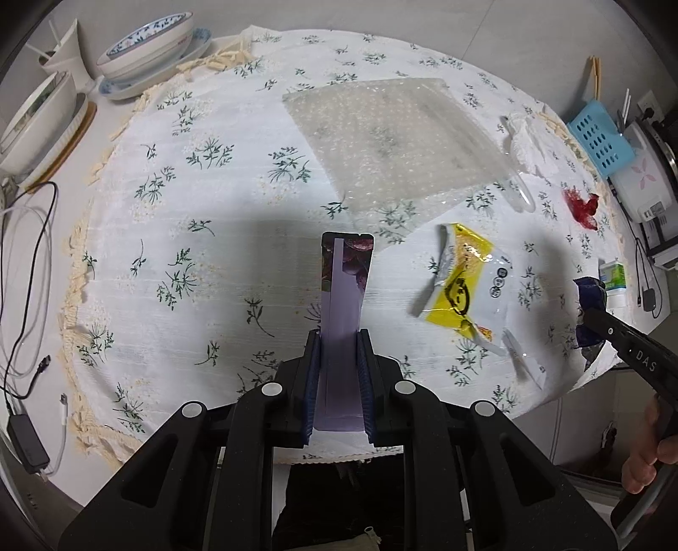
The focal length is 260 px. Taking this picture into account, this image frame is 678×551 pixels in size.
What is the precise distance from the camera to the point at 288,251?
0.614ft

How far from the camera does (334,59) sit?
0.26 meters

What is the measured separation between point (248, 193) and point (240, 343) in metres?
0.12

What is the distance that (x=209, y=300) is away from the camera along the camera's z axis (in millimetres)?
169

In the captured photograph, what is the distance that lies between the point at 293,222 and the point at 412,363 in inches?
5.40

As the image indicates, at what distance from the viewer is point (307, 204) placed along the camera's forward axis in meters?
0.20

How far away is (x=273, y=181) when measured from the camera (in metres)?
0.20

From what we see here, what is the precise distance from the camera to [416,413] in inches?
2.50

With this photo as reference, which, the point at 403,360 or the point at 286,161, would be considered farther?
the point at 286,161

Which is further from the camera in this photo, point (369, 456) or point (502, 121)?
point (502, 121)

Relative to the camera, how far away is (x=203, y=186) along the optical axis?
191 mm

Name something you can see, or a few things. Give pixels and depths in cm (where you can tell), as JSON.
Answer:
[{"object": "tabletop", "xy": [76, 178]}, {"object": "purple wrapper", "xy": [345, 296], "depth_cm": 13.0}, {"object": "cloth", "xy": [211, 211], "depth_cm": 18.7}]

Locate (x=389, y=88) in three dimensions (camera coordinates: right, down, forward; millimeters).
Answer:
(65, -234, 254)

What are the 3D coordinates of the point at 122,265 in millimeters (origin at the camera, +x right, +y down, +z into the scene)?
(-180, -11, 165)

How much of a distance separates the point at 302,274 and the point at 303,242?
0.02m

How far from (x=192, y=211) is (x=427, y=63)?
411 mm

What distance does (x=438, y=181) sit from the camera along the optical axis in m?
0.22

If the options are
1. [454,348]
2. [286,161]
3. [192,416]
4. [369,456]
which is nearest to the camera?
[192,416]
